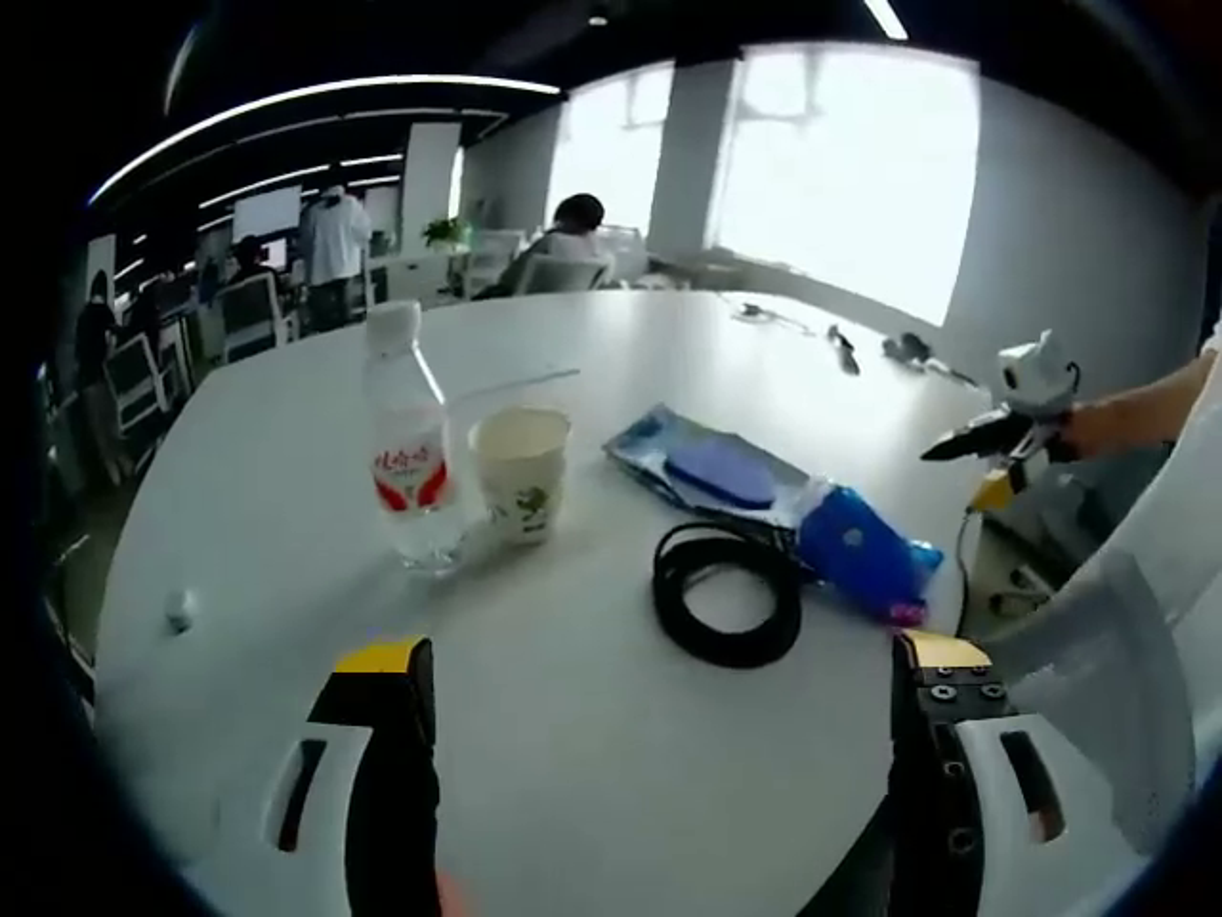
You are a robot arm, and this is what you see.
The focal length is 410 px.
Question: Please determine how far apart the bottle at pixel [413, 486] and the paper cup at pixel [520, 444] are. Round it.
Answer: approx 10 cm

Question: Give the depth of the paper cup relative to the camera. Round it.
Answer: About 29 cm.

Question: I need the length of the paper cup. Round it.
Answer: My estimate is 10 cm.

Question: How far away does the bottle sit from the point where this was shot? Round it.
Answer: About 20 cm from the camera.

